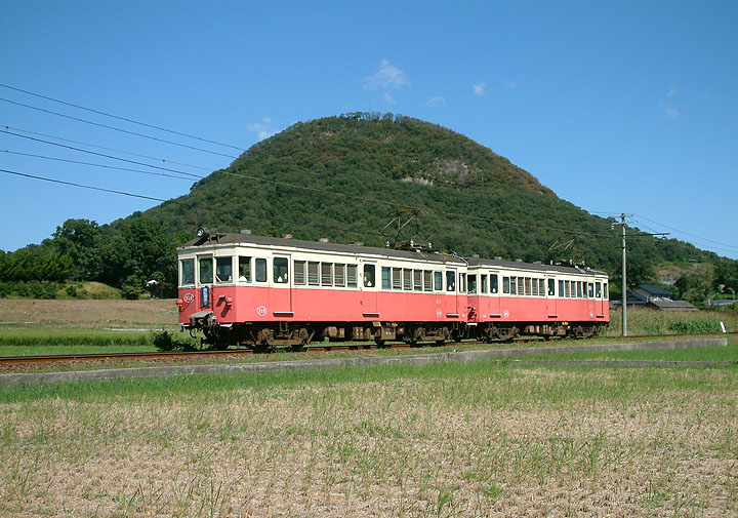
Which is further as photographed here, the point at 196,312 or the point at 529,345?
the point at 529,345

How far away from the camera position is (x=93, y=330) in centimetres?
4700

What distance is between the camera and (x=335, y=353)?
23906 millimetres

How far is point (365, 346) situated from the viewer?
28.5 m

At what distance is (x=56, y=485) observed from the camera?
7.46m

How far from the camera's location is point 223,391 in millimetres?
14312

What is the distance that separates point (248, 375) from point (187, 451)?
26.8 ft

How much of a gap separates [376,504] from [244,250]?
53.5 ft

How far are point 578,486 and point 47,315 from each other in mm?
60540

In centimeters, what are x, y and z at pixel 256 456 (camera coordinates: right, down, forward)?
(-135, 238, 888)

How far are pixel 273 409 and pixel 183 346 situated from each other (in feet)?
50.2

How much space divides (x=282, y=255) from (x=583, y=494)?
17.1 metres

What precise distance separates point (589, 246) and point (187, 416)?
71473 millimetres

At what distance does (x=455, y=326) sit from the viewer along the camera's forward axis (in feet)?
106

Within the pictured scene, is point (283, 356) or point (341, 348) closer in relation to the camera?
point (283, 356)

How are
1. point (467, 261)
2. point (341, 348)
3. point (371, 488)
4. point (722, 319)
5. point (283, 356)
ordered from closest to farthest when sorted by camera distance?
point (371, 488), point (283, 356), point (341, 348), point (467, 261), point (722, 319)

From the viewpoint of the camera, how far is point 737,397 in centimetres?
1488

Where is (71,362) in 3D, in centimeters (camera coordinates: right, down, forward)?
(-763, 265, 1894)

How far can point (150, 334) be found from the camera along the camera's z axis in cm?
3738

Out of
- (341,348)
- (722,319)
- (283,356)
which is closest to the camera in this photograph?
(283,356)

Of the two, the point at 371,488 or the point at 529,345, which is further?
the point at 529,345

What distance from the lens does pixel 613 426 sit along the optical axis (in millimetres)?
11414

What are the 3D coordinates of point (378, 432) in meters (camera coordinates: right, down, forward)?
(0.14, 2.48, 10.55)
